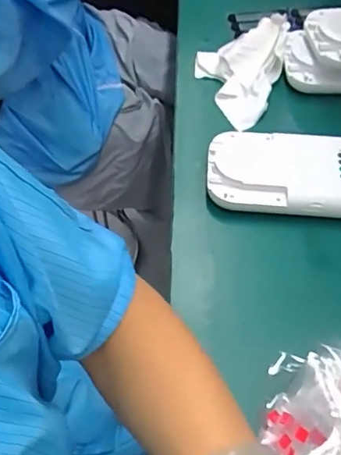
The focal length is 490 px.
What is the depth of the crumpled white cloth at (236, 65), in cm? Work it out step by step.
Endpoints: (194, 76), (289, 27)
True span ≈ 12.4 cm
Span in the image = √((289 − 194)² + (76 − 27)²) = 107 px
Distance = focal length × true span ÷ span in the image = 490 × 12.4 ÷ 107 = 56.8 cm
